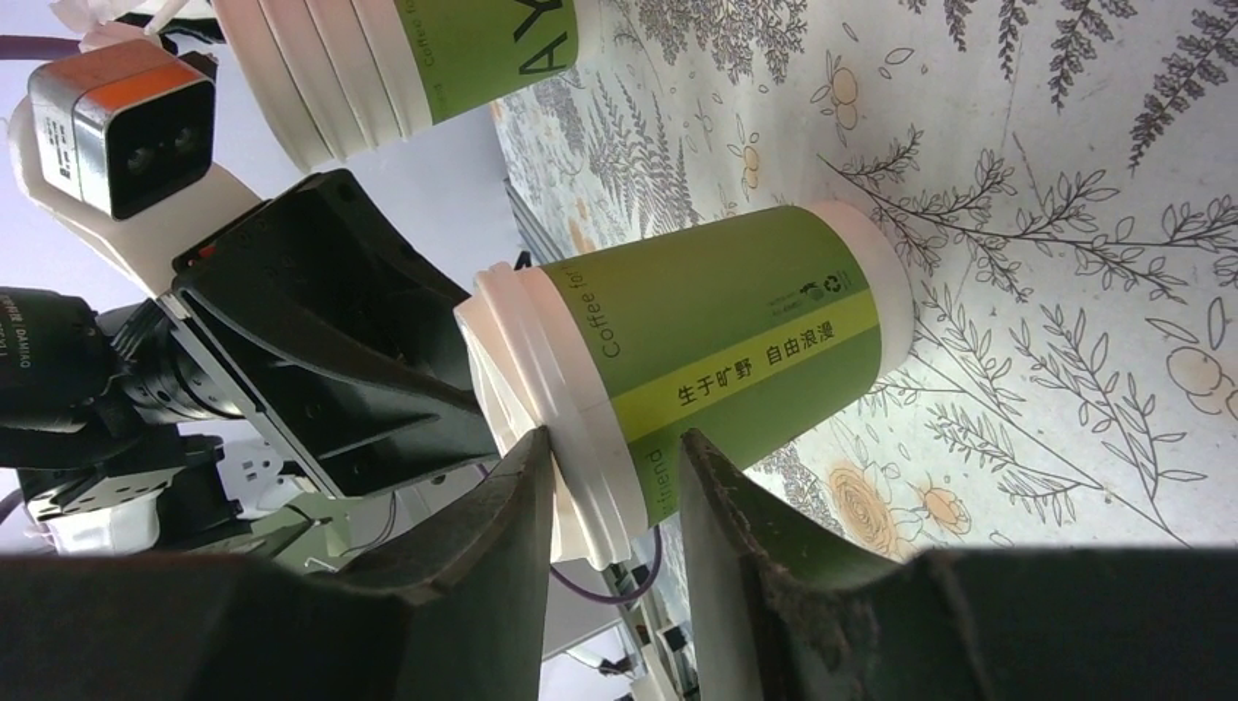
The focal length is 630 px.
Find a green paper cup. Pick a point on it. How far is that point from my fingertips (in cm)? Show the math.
Where the fingertips would meet: at (621, 435), depth ≈ 14.9 cm
Green paper cup: at (724, 327), depth ≈ 15.9 cm
Ahead = object depth - fingertip depth = 15.9 - 14.9 = 1.0 cm
Right of the fingertips ≈ 2.6 cm
Down from the fingertips ≈ -2.6 cm
Distance = √(ahead² + right² + down²) = √(1.0² + 2.6² + (-2.6)²) = 3.8 cm
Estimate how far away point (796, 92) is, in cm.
19.2
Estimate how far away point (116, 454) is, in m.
0.278
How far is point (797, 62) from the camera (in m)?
0.186
